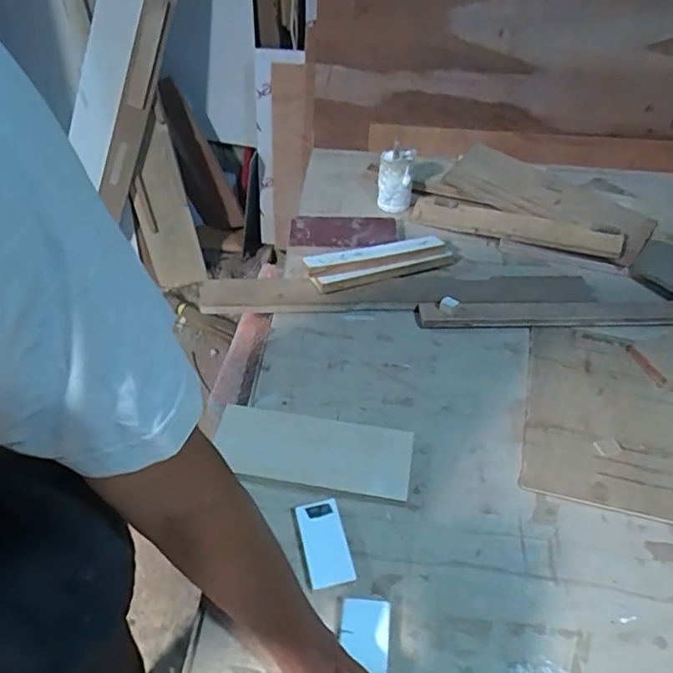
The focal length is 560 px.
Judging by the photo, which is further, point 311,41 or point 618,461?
point 311,41

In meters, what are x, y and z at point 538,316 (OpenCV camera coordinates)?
(0.309, -0.031, 0.851)

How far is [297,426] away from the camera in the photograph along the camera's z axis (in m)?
0.710

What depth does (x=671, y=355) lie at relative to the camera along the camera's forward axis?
80.5cm

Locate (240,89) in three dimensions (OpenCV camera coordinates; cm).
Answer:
(-27.4, -70.7, 159.1)

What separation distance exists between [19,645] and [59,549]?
0.072 meters

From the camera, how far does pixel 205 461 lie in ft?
1.170

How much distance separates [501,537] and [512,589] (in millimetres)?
57

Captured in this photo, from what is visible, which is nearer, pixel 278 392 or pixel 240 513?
pixel 240 513

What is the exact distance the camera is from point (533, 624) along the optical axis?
0.578m

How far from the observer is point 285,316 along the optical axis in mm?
848

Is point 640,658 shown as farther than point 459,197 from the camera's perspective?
No

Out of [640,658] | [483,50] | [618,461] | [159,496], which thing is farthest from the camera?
[483,50]

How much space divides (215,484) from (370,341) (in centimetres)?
49.5

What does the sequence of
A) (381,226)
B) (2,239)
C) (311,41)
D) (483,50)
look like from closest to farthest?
(2,239) → (381,226) → (483,50) → (311,41)

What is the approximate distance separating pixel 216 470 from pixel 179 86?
5.220 feet

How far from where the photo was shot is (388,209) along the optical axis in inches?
40.45

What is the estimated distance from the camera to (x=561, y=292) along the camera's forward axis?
88.4 centimetres

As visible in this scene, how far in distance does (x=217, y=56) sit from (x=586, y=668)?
163.3 centimetres

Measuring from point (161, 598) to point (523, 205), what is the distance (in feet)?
3.716

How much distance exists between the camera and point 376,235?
942 mm

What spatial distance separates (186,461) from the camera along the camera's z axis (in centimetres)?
34.9

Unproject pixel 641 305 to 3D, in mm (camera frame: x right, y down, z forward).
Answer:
(479, -49, 872)
